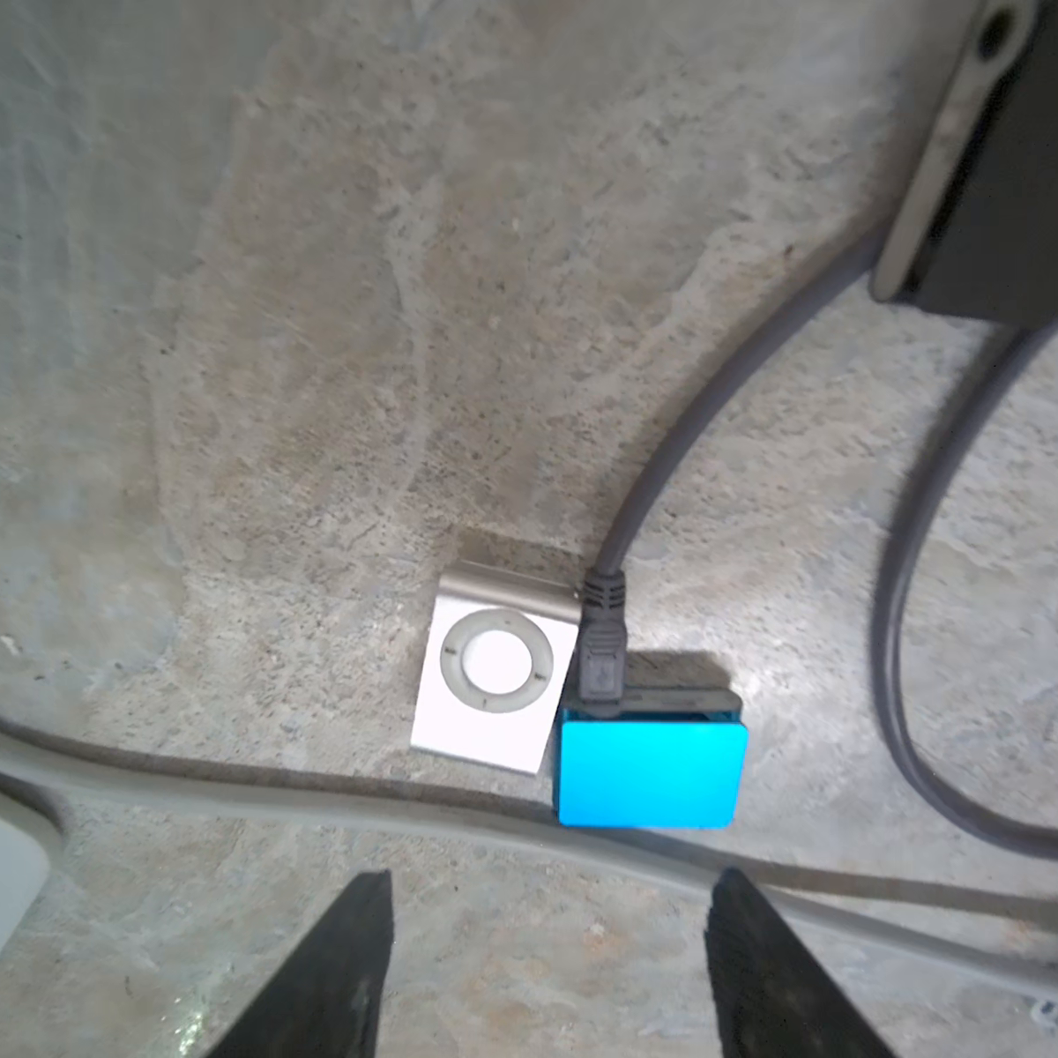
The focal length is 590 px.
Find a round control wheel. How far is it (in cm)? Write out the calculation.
Pixel: (496, 651)
Edges: (441, 660), (552, 660)
Size in pixels = 552 − 441 = 111 px
Actual size ≈ 2.2 cm
Distance = focal length × actual size ÷ size in pixels = 590 × 2.2 ÷ 111 = 11.7 cm
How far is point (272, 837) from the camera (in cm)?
14.9
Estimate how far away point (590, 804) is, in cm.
12.9
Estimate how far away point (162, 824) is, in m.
0.15
